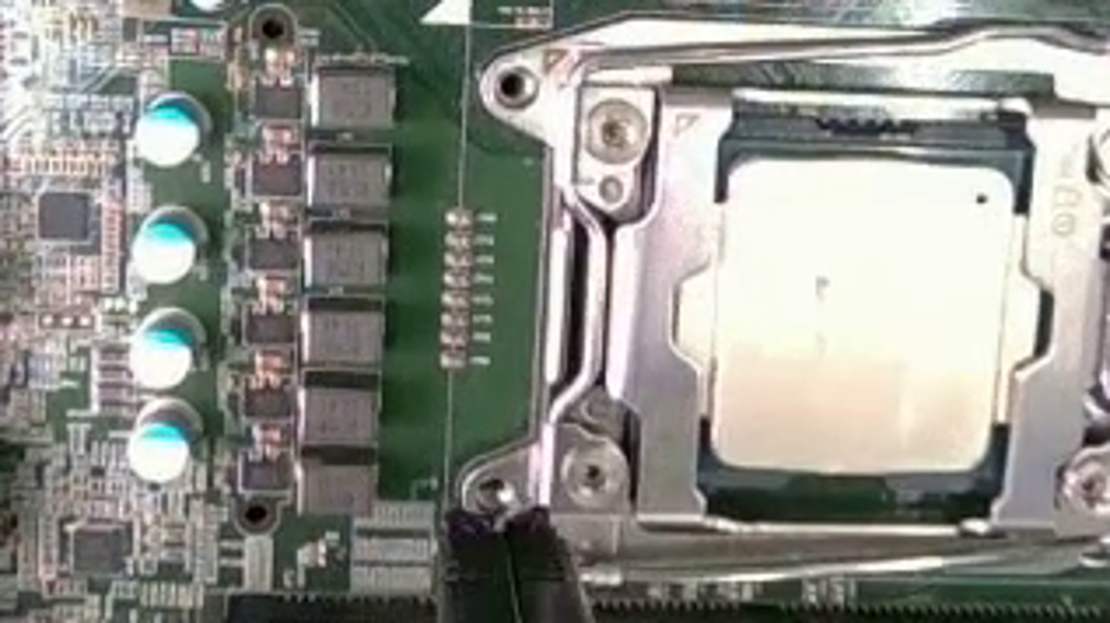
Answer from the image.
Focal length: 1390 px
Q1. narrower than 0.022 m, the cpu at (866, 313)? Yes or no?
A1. No.

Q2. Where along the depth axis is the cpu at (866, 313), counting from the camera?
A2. 18.5 cm.

